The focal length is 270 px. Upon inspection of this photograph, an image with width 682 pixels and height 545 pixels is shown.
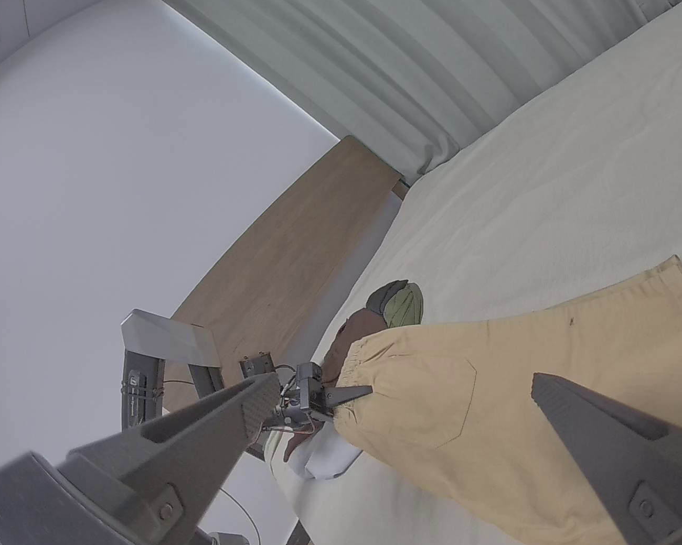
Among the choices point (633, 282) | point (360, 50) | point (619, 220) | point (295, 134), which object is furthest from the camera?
point (295, 134)

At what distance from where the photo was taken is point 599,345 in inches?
7.45

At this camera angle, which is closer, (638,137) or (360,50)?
(638,137)

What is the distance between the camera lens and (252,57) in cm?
126.7

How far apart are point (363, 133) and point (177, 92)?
1033mm

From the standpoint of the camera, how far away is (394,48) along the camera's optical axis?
3.105ft

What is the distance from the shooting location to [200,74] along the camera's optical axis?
124.2cm

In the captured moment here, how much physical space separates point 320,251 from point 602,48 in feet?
4.587

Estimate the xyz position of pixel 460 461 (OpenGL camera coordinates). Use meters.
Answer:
(0.116, -0.207, -0.243)

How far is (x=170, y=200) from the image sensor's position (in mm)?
1069

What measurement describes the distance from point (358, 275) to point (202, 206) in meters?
0.734

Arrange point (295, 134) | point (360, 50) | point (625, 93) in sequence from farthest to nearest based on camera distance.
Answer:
point (295, 134) → point (360, 50) → point (625, 93)

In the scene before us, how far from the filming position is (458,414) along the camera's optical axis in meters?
0.282

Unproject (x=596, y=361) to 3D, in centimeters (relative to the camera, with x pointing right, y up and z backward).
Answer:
(23.7, -9.6, -18.5)

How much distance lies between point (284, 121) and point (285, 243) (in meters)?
0.739

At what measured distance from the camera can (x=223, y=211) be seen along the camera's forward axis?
1.137m

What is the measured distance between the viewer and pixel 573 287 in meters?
0.270

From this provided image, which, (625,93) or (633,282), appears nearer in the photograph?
(633,282)

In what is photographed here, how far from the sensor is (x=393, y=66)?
100.3cm

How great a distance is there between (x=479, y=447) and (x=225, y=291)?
965 mm

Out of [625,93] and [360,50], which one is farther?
[360,50]

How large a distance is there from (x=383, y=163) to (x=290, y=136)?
1.744ft

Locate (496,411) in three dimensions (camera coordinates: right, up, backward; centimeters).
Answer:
(16.0, -15.7, -25.0)
